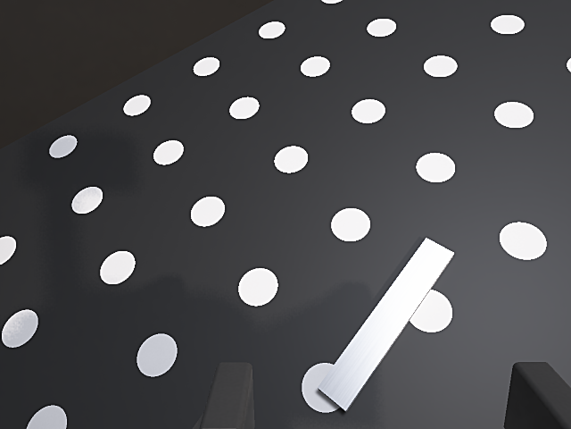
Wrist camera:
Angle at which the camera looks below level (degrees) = 56
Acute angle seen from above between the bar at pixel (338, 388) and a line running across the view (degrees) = 50
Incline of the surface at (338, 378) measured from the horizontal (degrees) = 0
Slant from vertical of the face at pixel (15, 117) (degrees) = 0
